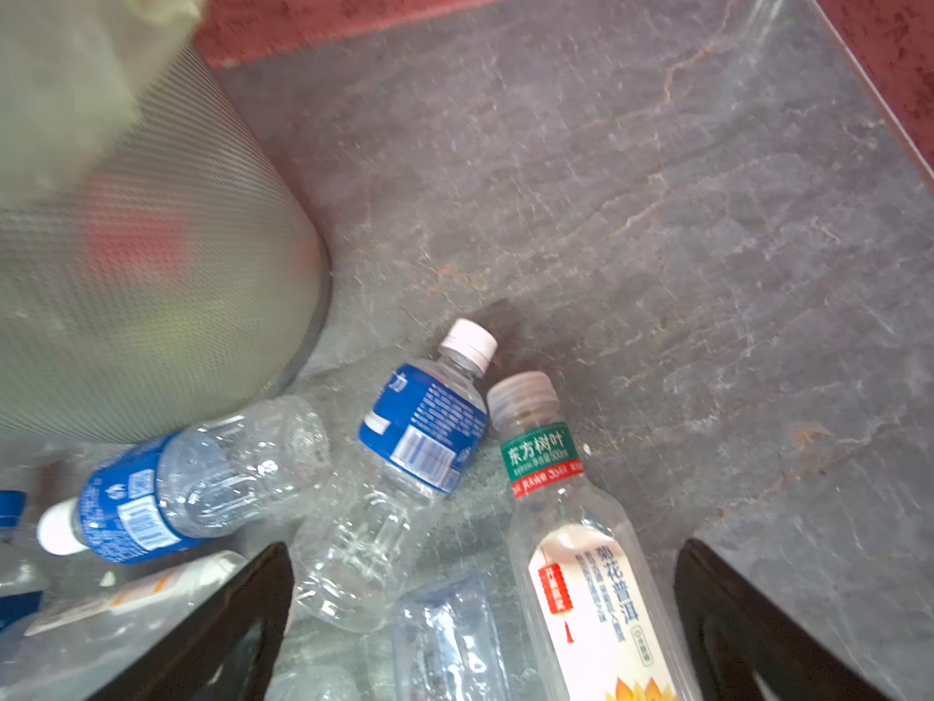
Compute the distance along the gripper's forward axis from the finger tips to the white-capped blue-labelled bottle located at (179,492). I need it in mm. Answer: 96mm
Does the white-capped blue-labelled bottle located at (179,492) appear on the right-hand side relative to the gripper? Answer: nope
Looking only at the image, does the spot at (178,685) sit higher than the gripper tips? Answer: nope
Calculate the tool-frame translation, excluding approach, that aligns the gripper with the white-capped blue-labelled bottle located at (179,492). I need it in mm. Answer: 160mm to the left / 78mm down
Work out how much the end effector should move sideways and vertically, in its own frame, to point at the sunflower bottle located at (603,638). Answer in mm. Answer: 53mm to the right / 89mm down
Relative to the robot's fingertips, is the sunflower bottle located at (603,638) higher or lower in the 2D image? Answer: lower
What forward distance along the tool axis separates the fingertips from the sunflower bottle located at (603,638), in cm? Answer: 3.2cm
